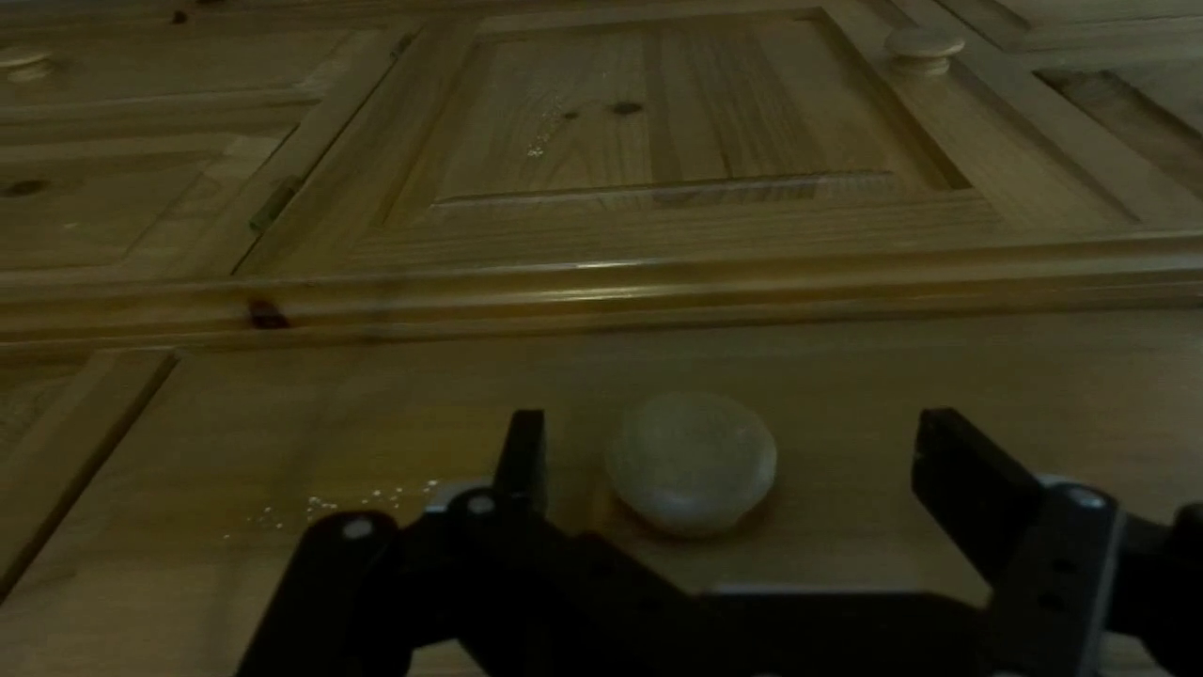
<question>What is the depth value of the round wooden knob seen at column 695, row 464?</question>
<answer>176mm.</answer>
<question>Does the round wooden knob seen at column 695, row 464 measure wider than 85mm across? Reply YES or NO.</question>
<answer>NO.</answer>
